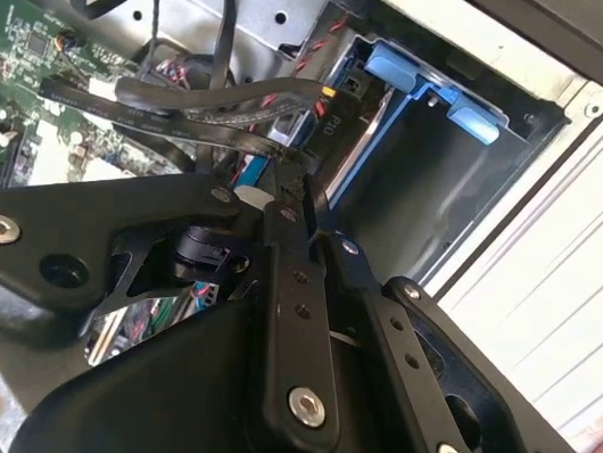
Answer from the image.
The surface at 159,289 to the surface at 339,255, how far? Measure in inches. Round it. About 2 inches.
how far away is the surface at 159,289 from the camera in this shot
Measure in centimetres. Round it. About 10 centimetres.
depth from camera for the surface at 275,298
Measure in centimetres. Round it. About 8 centimetres.
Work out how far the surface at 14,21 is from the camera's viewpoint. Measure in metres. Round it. About 0.27 metres.
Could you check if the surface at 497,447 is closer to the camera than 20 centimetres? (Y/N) Y.
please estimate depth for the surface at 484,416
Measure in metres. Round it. About 0.10 metres.
